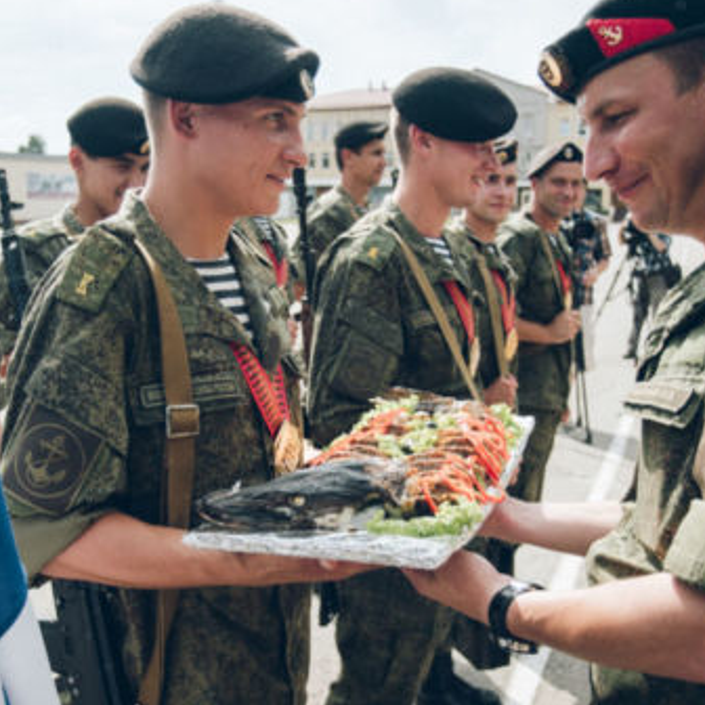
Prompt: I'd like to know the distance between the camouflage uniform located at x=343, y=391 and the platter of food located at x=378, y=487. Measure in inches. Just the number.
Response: 26.7

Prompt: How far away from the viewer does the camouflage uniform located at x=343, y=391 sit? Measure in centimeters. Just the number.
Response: 186.4

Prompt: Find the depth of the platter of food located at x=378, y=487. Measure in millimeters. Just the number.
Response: 1195

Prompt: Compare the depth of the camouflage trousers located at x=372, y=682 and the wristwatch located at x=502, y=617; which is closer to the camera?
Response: wristwatch

